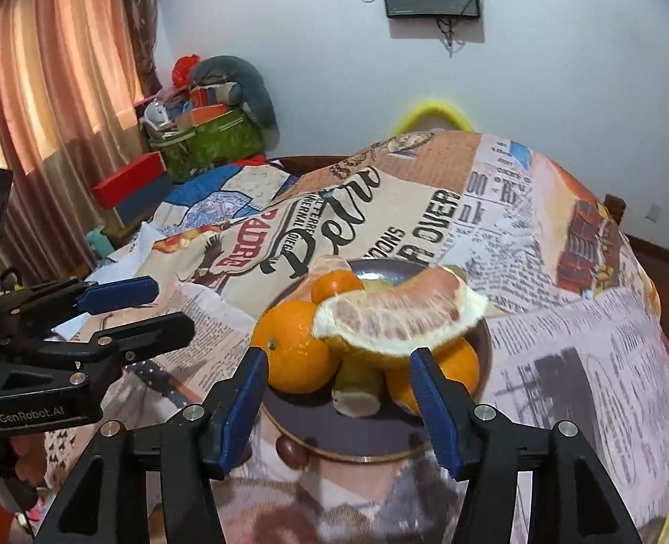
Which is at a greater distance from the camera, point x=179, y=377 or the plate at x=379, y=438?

point x=179, y=377

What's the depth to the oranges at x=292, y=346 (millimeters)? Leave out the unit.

185

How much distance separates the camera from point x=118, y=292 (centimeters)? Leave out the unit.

15.4

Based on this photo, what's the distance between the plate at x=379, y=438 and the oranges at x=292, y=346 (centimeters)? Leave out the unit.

8.5

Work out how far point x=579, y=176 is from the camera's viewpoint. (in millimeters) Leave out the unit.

1007

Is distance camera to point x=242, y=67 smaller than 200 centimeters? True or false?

True.

